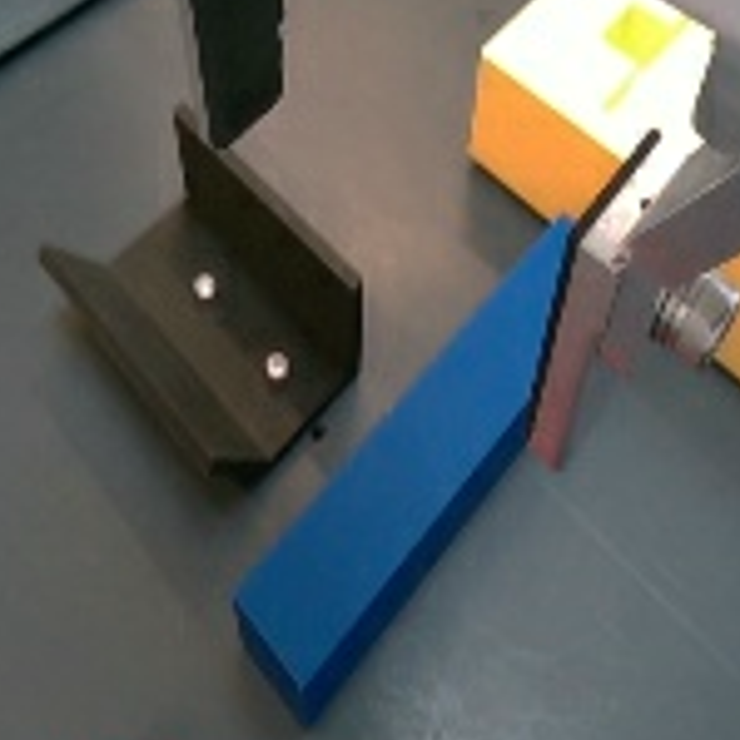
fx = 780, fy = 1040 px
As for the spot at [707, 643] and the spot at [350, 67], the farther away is the spot at [350, 67].
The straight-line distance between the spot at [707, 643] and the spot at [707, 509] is 4.6 centimetres.
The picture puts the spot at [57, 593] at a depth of 30.6 centimetres.
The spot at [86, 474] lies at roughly 33.2 centimetres from the camera.
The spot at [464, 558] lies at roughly 31.9 centimetres from the camera.
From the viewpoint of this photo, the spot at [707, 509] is 33.2 centimetres away.
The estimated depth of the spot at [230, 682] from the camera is 29.3 centimetres.
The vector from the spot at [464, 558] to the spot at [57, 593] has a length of 16.6 centimetres.
